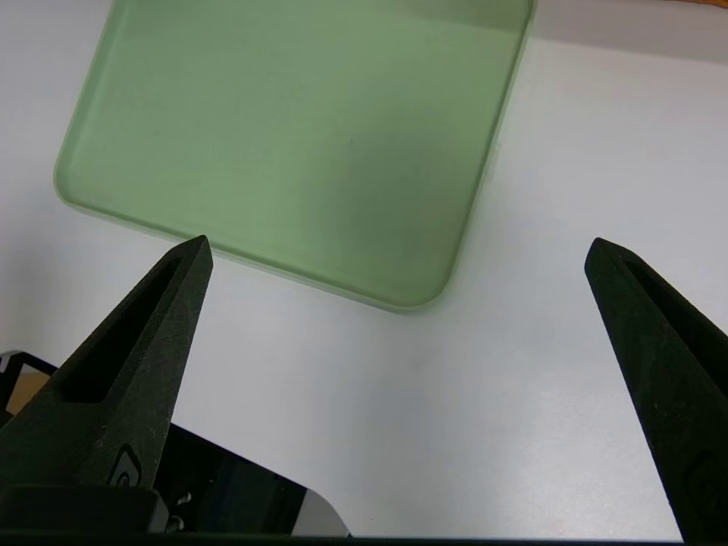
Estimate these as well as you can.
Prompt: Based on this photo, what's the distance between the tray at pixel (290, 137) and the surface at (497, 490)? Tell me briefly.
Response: ~304 mm

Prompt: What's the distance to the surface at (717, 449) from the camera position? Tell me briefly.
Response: The camera is 73 mm from the surface at (717, 449).

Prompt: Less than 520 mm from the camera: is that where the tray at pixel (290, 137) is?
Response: yes

